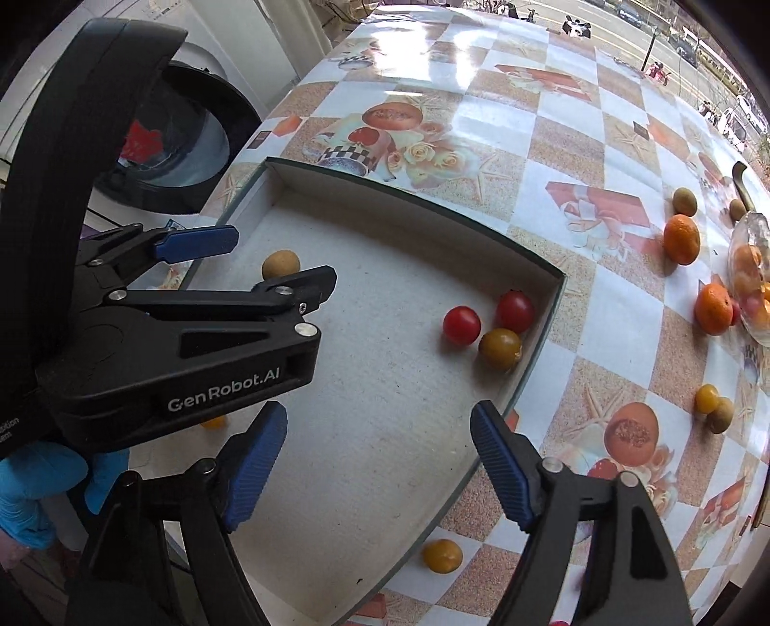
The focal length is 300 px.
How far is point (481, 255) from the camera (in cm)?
15.6
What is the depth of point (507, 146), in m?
0.179
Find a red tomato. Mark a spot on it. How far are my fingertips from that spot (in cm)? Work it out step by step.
Where the fingertips would meet: at (380, 410), depth: about 12.9 cm
Red tomato: at (461, 322), depth: about 14.9 cm
Ahead = object depth - fingertip depth = 14.9 - 12.9 = 2.0 cm
Right of the fingertips: about 4.2 cm
Down from the fingertips: about -4.0 cm
Distance = sqrt(ahead^2 + right^2 + down^2) = sqrt(2.0^2 + 4.2^2 + (-4.0)^2) = 6.1 cm
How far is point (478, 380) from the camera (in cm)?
15.5
